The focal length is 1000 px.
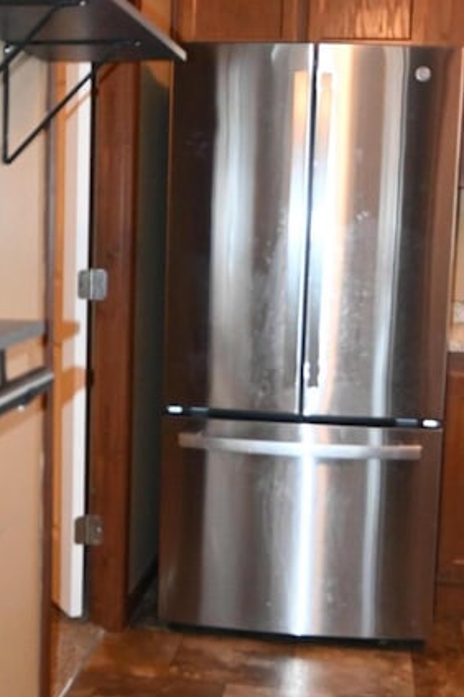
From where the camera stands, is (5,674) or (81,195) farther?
(81,195)

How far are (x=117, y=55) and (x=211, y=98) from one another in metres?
1.04

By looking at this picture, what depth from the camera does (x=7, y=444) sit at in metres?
1.90

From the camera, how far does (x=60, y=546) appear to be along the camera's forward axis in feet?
9.97

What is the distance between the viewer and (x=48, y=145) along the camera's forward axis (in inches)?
80.9

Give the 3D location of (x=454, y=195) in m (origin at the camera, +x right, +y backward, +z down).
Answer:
(0.62, -2.80, -0.43)

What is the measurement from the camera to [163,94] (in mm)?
3221

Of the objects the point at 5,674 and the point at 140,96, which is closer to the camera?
the point at 5,674

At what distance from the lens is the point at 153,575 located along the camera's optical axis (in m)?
3.44

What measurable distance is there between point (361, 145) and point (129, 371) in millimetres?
938

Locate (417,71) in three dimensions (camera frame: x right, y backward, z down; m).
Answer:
(0.51, -2.75, -0.76)

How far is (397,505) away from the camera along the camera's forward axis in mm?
2936

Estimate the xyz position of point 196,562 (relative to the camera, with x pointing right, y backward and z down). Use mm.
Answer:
(-108, -3019, 644)

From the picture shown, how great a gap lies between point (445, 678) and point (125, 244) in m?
1.52

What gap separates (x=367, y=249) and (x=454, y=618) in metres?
1.26

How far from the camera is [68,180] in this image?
2.81 meters

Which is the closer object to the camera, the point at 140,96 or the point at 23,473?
the point at 23,473

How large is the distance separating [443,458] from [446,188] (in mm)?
826

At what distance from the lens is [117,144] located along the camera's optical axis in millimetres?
2824

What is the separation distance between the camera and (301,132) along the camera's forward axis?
2799 millimetres

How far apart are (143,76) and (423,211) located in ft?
3.03
